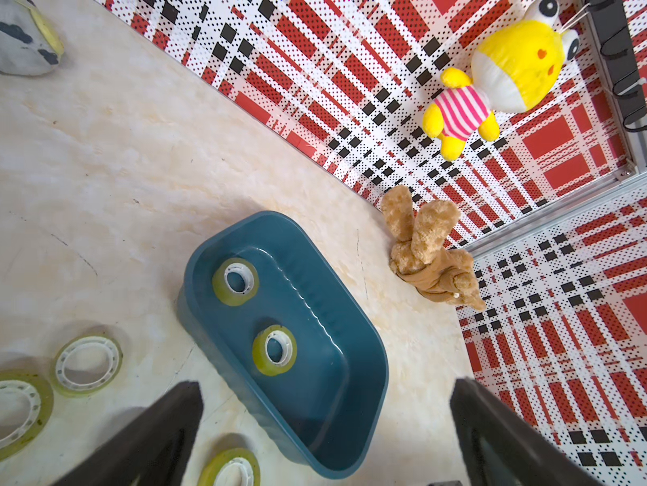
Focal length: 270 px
between the spot at (390, 162) and the spot at (134, 397) which is further from camera
=> spot at (390, 162)
Measure the spot at (359, 155) to the spot at (638, 449), straight line. (in centimeters) Number only.
=> 70
I'm trying to tell which is farther from the camera, the spot at (521, 461) or the spot at (495, 169).
=> spot at (495, 169)
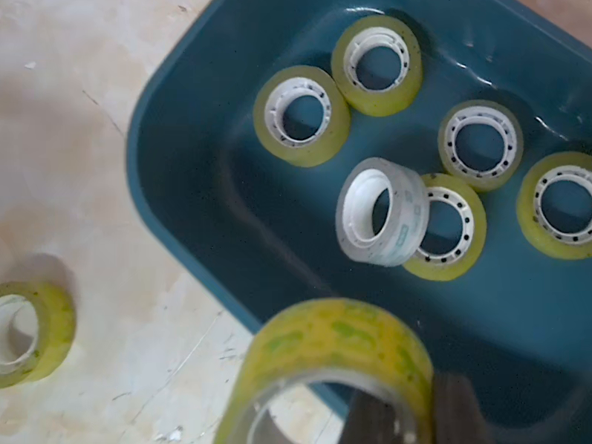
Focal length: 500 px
between the spot at (581, 246) and the spot at (362, 28) which is further from camera
=> spot at (362, 28)
Measure the spot at (362, 28) to the spot at (581, 246), straight line. (in centimeters) Number only.
=> 15
I'm trying to tell which is farther from the camera, the spot at (463, 309) or the spot at (36, 67).
=> spot at (36, 67)
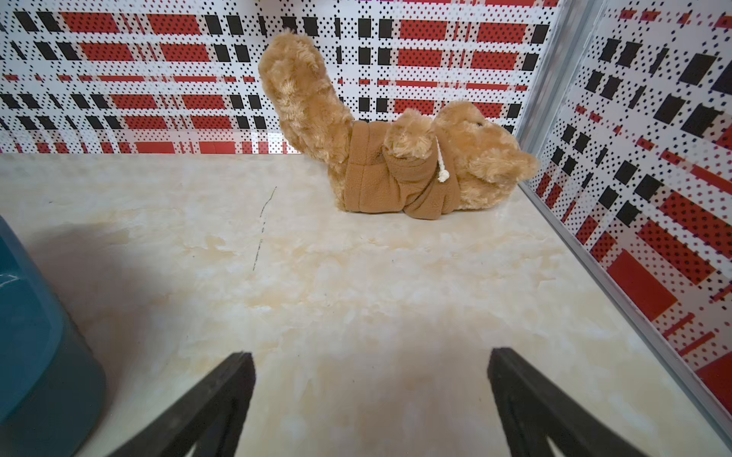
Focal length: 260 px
between the spot at (345, 194) and the spot at (232, 376) which is further from camera
=> spot at (345, 194)
Measure the spot at (582, 292) to the spot at (617, 164), straight line. (in centimeters) Number only.
=> 17
I'm trying to tell which is farther from the camera, the spot at (225, 343) or the spot at (311, 246).
=> spot at (311, 246)
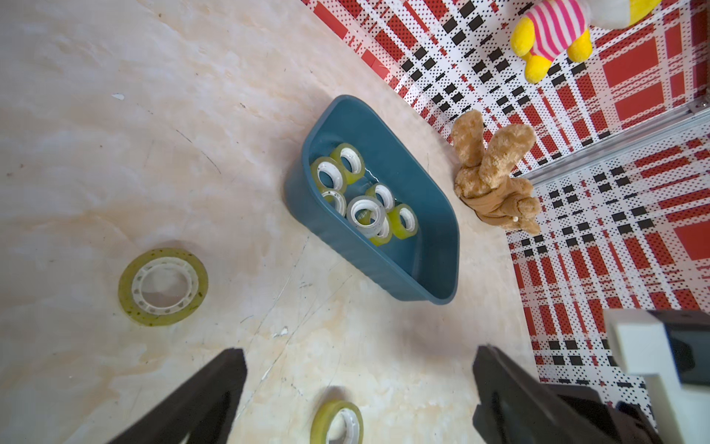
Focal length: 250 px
between the spot at (459, 172) and the spot at (127, 414) which is further from camera
=> spot at (459, 172)
Measure the spot at (127, 414) to the spot at (349, 56), straight line. (in centimeters) Number only.
=> 51
I'm trying to tell which is farther from the camera, the spot at (399, 316) or the spot at (349, 56).
=> spot at (349, 56)
